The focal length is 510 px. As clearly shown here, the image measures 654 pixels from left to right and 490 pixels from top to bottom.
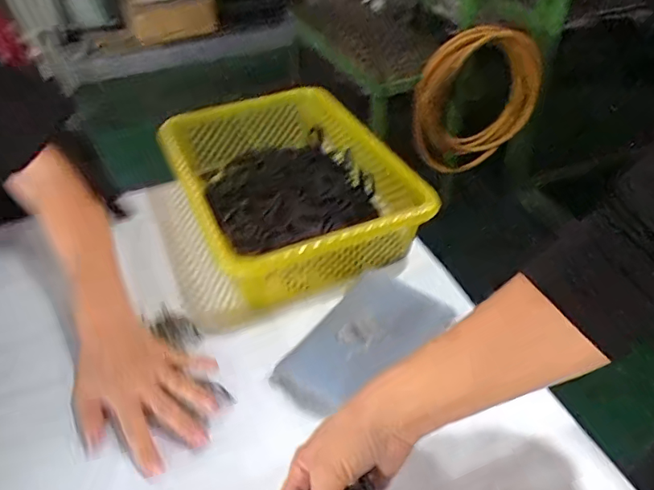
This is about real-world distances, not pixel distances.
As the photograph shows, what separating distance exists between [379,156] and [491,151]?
92.5 cm

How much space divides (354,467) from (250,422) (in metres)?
0.163

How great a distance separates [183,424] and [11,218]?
0.435 meters

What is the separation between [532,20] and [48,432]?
1.327 m

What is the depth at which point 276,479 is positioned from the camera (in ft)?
1.408

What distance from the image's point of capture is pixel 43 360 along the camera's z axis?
0.517 m

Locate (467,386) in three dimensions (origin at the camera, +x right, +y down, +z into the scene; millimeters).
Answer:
(92, 92, 330)

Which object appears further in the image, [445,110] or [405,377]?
[445,110]

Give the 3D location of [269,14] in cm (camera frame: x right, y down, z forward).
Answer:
(-22.5, -90.9, 199.6)

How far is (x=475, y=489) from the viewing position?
1.341 feet

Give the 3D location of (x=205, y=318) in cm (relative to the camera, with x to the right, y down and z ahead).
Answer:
(-13.3, 8.1, 55.6)

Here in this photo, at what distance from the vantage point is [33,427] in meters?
0.454

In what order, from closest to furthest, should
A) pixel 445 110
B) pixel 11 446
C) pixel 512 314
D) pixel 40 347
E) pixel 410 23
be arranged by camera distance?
pixel 512 314 < pixel 11 446 < pixel 40 347 < pixel 445 110 < pixel 410 23

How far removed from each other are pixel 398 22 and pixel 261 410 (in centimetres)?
208.6

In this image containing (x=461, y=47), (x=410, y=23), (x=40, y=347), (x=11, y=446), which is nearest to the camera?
(x=11, y=446)

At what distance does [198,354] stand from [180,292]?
10.1 cm

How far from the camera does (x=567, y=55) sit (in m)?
1.347

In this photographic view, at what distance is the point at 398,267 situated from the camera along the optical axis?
614 millimetres

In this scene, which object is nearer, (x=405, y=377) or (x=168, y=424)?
(x=405, y=377)

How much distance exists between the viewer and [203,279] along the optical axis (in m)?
0.611

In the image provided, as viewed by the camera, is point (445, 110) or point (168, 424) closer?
point (168, 424)

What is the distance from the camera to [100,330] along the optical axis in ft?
1.669

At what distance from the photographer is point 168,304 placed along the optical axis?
55.8cm
